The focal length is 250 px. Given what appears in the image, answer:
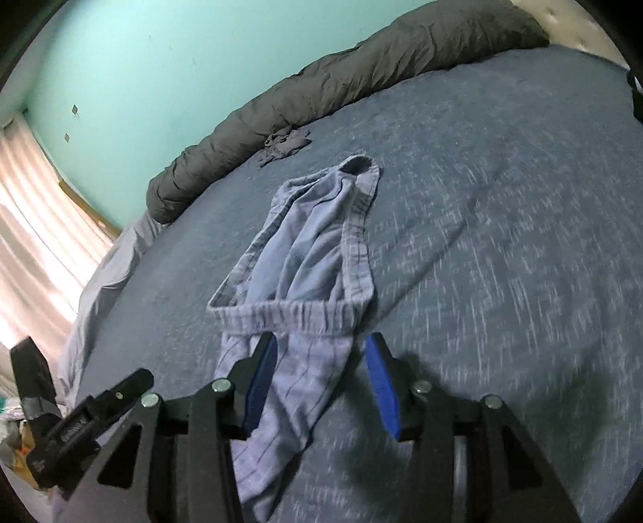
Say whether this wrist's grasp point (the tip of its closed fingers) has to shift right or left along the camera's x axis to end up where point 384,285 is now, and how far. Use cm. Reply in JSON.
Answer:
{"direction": "right", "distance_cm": 4.5}

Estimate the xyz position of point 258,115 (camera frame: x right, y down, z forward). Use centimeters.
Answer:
(-21.2, -53.7, 68.2)

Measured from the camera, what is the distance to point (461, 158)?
0.696 feet

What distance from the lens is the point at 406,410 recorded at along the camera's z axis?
0.07m

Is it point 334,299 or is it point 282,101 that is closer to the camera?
point 334,299

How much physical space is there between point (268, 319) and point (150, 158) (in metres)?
1.47

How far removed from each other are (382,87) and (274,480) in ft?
2.70

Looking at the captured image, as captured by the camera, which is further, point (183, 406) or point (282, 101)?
point (282, 101)

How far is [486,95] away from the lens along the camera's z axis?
27.3 cm

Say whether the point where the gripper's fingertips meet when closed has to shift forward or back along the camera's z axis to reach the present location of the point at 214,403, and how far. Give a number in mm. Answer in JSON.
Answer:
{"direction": "back", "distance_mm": 63}

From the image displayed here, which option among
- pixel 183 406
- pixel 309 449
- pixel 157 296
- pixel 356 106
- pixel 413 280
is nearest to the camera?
pixel 183 406

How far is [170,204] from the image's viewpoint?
883mm

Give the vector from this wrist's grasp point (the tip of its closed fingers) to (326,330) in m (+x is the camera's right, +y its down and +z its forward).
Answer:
(0.002, 0.000, 0.031)

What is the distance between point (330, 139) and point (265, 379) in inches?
20.02

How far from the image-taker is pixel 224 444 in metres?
0.05

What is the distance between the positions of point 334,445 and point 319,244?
0.510 feet

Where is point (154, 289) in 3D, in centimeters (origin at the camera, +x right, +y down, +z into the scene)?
(-43.5, 3.5, 53.2)

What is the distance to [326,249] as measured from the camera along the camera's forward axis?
0.687 feet

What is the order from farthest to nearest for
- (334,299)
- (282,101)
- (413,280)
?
1. (282,101)
2. (334,299)
3. (413,280)

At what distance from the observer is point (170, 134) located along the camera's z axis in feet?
3.14

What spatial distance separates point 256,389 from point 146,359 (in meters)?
0.39

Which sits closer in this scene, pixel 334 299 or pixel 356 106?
pixel 334 299

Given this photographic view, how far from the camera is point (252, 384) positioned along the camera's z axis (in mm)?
80

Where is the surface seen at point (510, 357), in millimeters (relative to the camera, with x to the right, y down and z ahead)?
(101, 44, 98)

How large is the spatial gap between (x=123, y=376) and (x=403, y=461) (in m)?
0.52

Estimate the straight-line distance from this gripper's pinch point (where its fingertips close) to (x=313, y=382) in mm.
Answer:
39

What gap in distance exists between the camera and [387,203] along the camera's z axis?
232 millimetres
